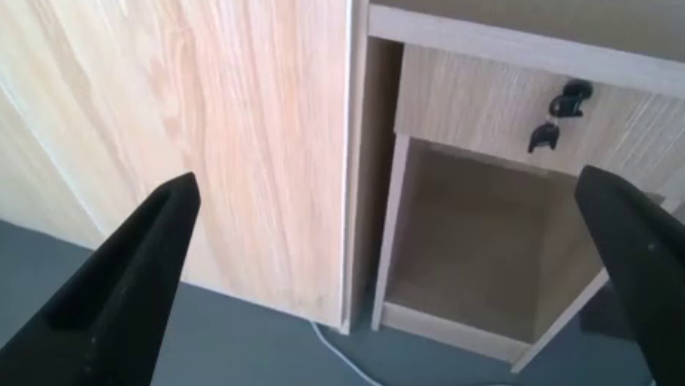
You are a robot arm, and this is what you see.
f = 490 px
Depth of point x=247, y=324 from the viewer? Give it in cm.
=> 93.6
Depth reading at point x=95, y=188? Give it in cm.
=> 71.6
Can you tell how far point x=475, y=269 is from the camera? Give it in cm.
=> 87.2
Find the distance between point x=583, y=9 and the camera. Give it in cm.
=> 37.6
Is the distance from the camera to point x=594, y=99 greater than the distance to point x=395, y=280?
=> no
Estimate the real-world distance between point x=583, y=9 and point x=594, y=99. Give it in cm.
=> 7.2
How long would a straight line from point x=475, y=269 to point x=95, y=188 be? Give it in cm.
=> 64.5
How far does the camera sit from point x=18, y=213? Give it in cm.
=> 89.9
